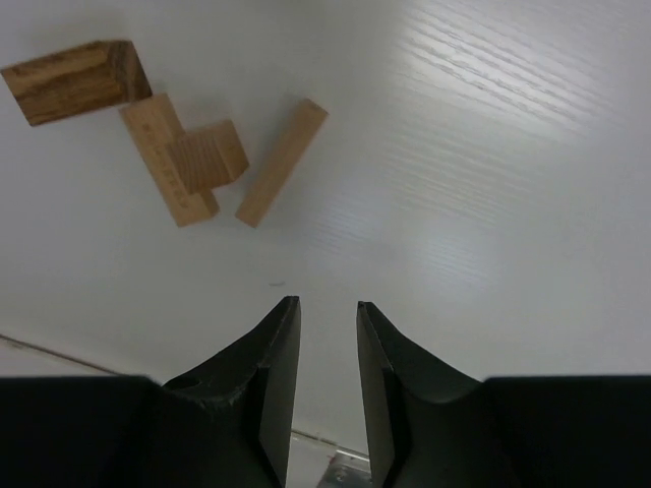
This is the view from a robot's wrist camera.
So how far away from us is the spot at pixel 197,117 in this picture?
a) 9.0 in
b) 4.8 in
a) 9.0 in
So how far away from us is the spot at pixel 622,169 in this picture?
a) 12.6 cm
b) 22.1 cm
b) 22.1 cm
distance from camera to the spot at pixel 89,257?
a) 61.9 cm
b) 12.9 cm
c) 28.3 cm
c) 28.3 cm
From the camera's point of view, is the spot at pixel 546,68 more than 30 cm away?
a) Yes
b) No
b) No
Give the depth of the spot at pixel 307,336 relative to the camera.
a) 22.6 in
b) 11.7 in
b) 11.7 in
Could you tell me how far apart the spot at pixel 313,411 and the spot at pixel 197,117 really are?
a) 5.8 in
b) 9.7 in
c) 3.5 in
b) 9.7 in
